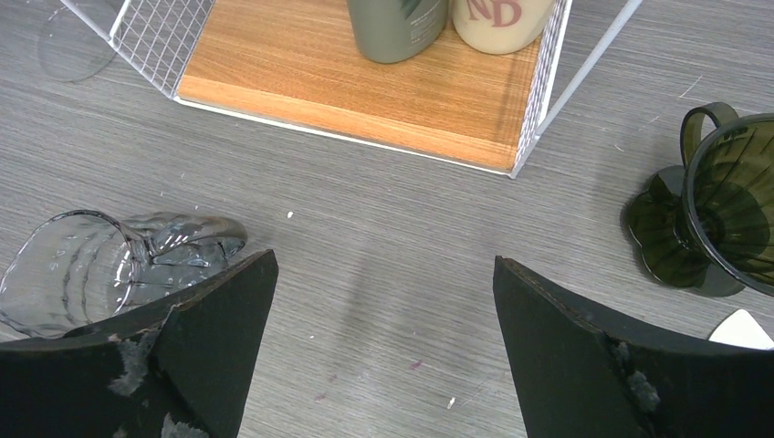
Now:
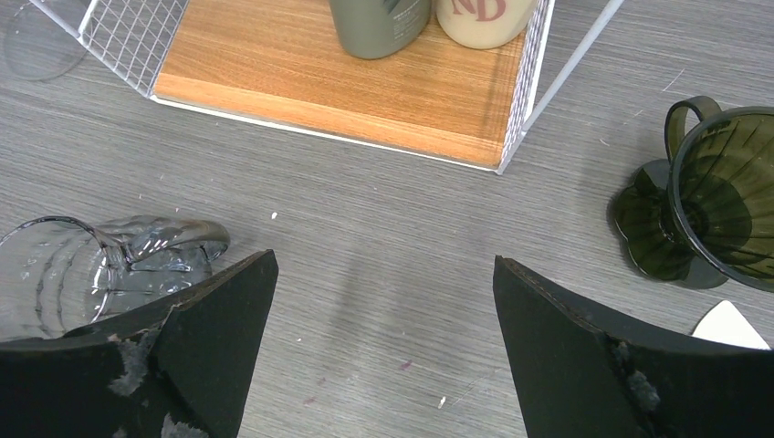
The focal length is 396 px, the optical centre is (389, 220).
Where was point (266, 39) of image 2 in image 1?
[286, 43]
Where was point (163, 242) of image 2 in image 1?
[184, 237]
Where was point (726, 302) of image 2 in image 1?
[742, 311]
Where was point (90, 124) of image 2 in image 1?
[116, 123]
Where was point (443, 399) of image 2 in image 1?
[452, 399]
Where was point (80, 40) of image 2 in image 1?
[111, 43]
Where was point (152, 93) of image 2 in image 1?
[176, 94]
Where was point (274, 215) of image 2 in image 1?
[290, 214]
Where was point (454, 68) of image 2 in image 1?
[469, 73]
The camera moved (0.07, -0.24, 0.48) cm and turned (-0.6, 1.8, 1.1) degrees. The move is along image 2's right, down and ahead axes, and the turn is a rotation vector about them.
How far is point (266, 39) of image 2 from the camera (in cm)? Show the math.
In image 1: (286, 43)
Lens distortion: small
Corrected for the turn = (286, 43) rotated by (0.6, -1.8, -1.1) degrees = (269, 39)
Parallax in x = 269 - 266 = 3 px, too small to triangulate
Estimated depth ≈ 33.2 cm
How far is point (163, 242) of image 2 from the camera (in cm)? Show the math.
In image 1: (184, 237)
Lens distortion: small
Corrected for the turn = (184, 237) rotated by (0.6, -1.8, -1.1) degrees = (168, 237)
Parallax in x = 168 - 163 = 5 px, too small to triangulate
Estimated depth ≈ 23.0 cm
